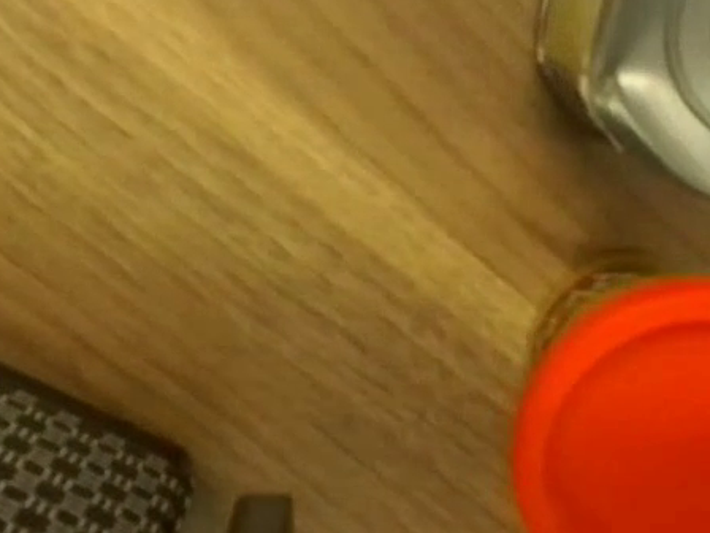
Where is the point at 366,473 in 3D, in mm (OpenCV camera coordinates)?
(2, 41, 224)

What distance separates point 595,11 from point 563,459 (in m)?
0.061

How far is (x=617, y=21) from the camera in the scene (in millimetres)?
141

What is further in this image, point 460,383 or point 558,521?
point 460,383

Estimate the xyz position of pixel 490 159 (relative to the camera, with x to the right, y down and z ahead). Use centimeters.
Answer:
(2.4, -1.9, 20.9)

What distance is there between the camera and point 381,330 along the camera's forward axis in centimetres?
21.7

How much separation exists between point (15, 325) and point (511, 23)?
0.349 feet

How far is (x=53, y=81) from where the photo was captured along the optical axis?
21.0 cm

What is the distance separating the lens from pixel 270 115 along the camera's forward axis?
209 mm

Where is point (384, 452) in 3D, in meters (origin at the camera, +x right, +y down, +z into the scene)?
(0.006, 0.036, 0.223)

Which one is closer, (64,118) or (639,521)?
(639,521)

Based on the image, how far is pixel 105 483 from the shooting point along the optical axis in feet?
0.628

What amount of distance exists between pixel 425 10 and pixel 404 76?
0.012m

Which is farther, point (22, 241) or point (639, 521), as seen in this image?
point (22, 241)

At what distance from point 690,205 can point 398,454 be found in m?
0.071

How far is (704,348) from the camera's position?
6.26 inches

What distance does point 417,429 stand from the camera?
0.221 meters

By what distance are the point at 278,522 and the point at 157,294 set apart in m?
0.084

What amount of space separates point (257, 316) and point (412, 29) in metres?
0.059

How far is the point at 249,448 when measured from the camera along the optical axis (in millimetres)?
224

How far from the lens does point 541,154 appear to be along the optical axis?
0.208 m
